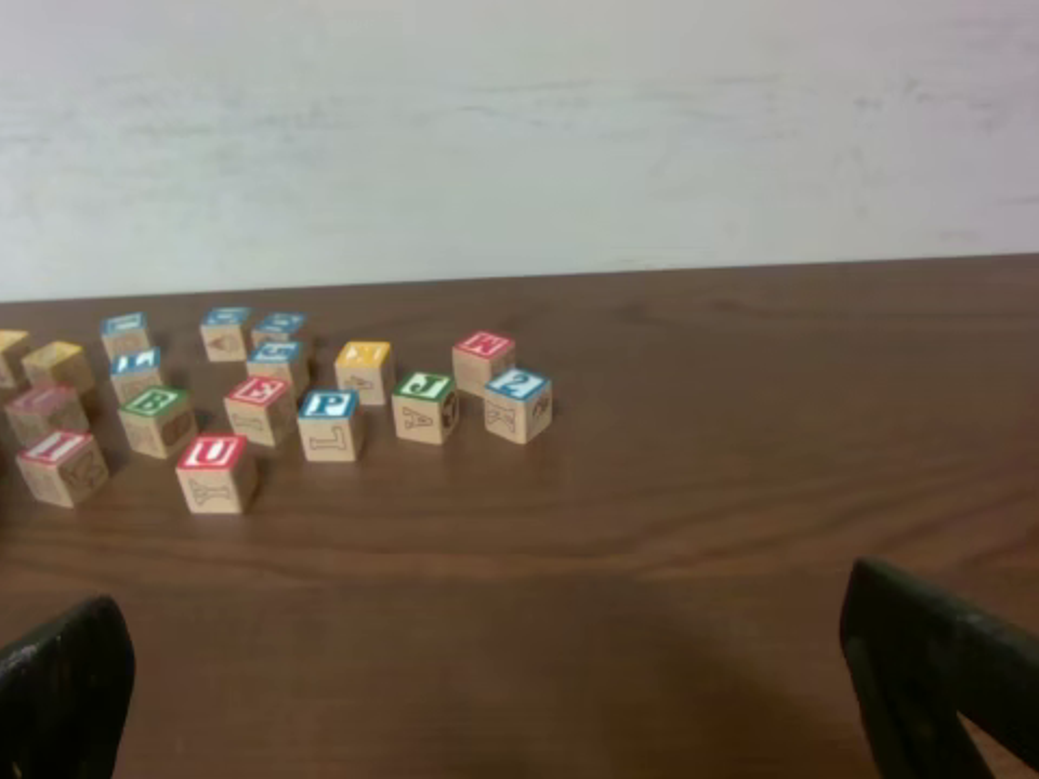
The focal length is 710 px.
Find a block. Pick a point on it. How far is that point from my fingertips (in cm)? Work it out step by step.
Where the fingertips would meet: at (463, 643), depth ≈ 9.5 cm
Block: at (219, 479), depth ≈ 36.1 cm
Forward = object depth - fingertip depth = 36.1 - 9.5 = 26.6 cm
Right of the fingertips ≈ -12.6 cm
Down from the fingertips ≈ 1.3 cm
Total distance = √(forward² + right² + down²) = √(26.6² + (-12.6)² + 1.3²) = 29.5 cm
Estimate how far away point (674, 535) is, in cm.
34.0
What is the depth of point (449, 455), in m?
0.406
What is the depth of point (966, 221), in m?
0.586
